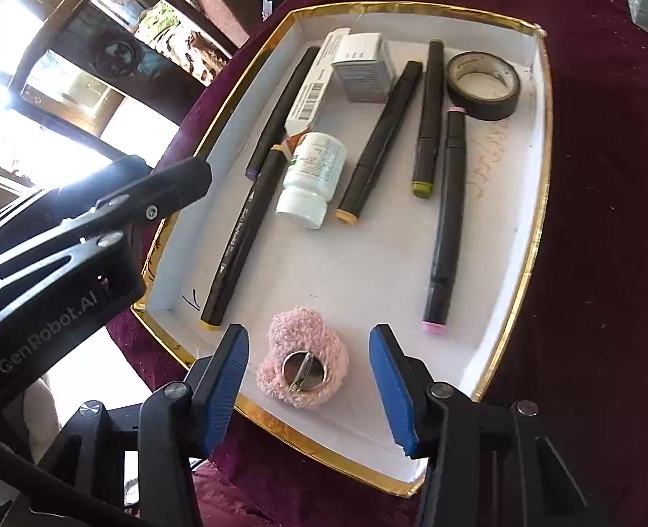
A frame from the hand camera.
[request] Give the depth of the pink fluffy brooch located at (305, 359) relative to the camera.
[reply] Roughly 15.4cm
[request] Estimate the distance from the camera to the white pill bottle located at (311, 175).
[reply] Roughly 17.0cm
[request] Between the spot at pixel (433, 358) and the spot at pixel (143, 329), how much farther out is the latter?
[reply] Roughly 9.2cm
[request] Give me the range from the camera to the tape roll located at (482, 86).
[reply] Roughly 16.4cm
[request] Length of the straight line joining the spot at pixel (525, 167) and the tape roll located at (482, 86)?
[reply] Roughly 6.6cm
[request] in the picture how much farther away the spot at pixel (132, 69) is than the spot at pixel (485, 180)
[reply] Roughly 24.9cm
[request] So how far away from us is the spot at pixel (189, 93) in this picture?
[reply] Roughly 53.6cm
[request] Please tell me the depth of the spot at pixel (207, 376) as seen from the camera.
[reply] Roughly 8.2cm
